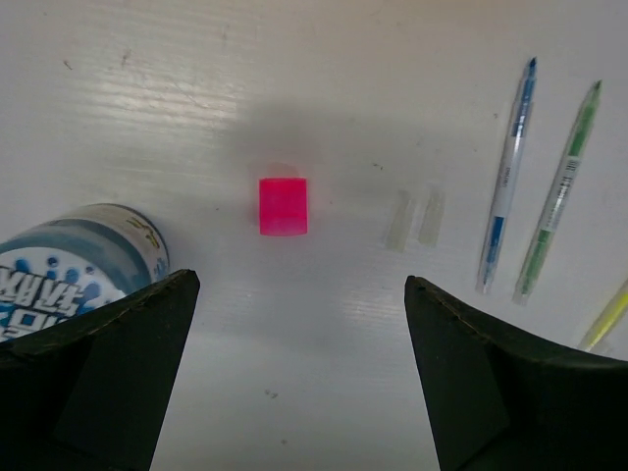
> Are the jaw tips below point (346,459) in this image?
no
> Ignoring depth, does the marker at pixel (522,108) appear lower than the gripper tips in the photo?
no
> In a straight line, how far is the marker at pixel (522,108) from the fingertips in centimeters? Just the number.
17.9
